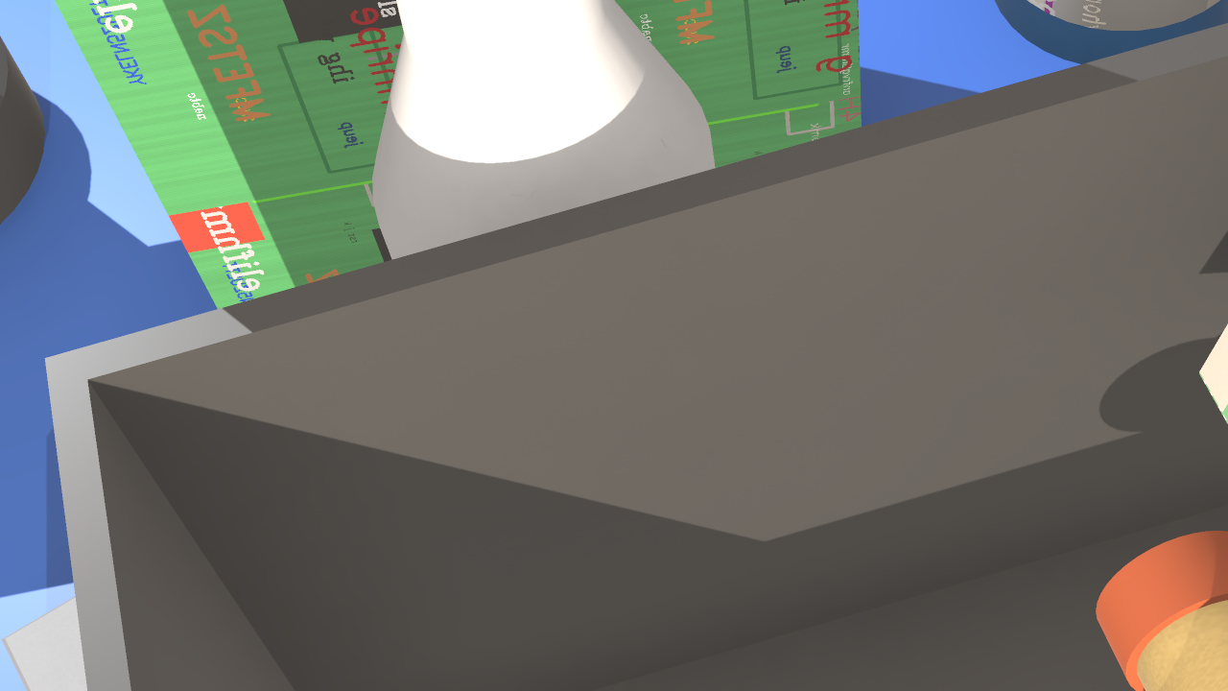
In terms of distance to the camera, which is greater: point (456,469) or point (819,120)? Point (819,120).
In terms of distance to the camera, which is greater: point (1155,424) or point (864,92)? Point (864,92).
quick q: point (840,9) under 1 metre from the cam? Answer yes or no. Yes.
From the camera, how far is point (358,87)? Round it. Approximately 0.43 metres.
